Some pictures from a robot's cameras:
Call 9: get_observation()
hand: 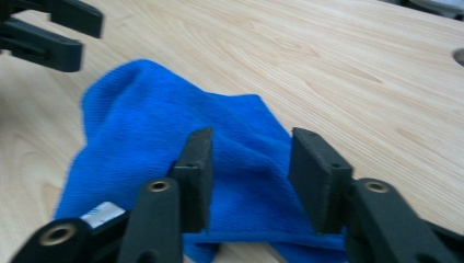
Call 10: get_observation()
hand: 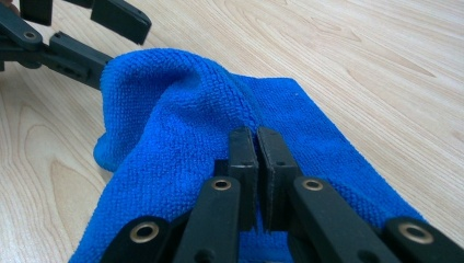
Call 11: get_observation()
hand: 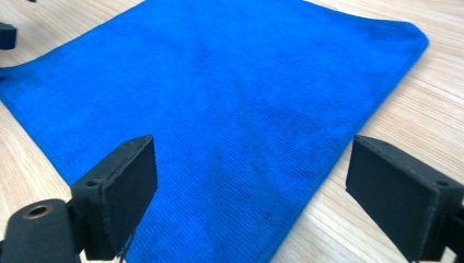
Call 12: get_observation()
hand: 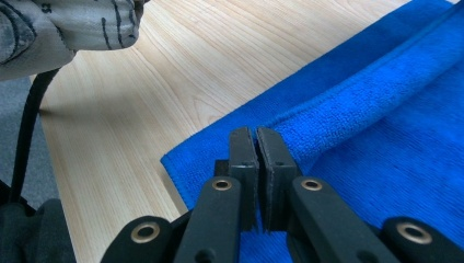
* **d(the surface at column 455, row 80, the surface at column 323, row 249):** 0.23 metres
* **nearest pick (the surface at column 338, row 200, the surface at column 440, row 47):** The surface at column 338, row 200
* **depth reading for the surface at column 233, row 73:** 0.23 metres
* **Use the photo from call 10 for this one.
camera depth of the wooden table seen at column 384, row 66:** 0.22 metres
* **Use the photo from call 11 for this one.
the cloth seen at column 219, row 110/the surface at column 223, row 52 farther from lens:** The surface at column 223, row 52
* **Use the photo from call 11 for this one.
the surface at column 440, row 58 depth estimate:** 0.21 metres
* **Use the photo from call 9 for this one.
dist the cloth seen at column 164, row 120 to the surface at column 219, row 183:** 0.06 metres
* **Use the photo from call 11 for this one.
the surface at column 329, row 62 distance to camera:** 0.22 metres
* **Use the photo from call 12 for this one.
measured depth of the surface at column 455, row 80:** 0.19 metres
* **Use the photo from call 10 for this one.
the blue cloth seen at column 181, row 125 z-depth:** 0.12 metres
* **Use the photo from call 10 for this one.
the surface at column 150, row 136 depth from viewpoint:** 0.11 metres
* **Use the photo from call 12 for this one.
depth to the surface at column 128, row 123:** 0.21 metres
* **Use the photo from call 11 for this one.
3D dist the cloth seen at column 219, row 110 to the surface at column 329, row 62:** 0.11 metres
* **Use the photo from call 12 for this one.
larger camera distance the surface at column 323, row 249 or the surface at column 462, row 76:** The surface at column 462, row 76
